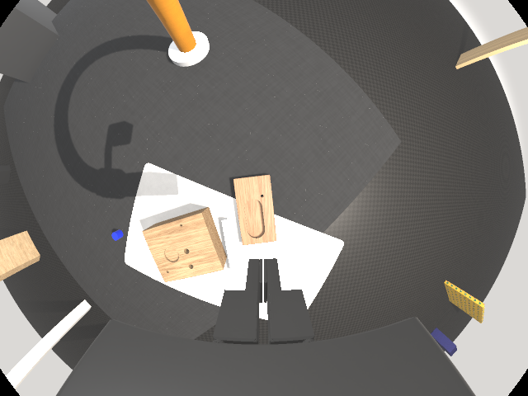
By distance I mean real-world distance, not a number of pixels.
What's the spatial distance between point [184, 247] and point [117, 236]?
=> 19 cm
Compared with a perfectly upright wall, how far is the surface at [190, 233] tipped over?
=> 90 degrees
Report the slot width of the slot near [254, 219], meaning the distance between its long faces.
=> 3 cm
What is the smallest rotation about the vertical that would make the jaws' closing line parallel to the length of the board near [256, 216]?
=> 84 degrees
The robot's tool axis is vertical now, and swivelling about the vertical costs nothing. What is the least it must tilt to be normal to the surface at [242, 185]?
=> 0 degrees
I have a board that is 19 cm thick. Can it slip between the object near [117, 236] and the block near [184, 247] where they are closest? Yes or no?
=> no
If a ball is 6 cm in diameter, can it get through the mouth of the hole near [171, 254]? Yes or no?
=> no
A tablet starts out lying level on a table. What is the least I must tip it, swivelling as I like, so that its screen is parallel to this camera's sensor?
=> 8 degrees
